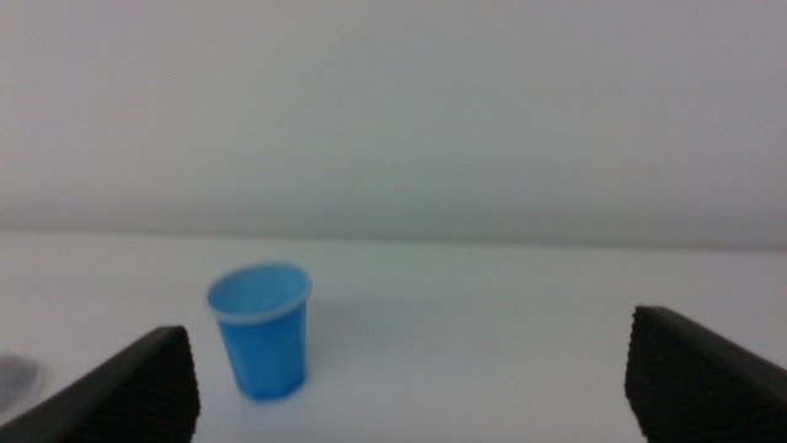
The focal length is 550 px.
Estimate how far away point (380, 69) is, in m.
0.593
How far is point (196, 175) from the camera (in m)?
0.677
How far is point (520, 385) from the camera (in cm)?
38.8
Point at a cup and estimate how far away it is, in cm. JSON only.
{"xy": [258, 295], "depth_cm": 39.0}
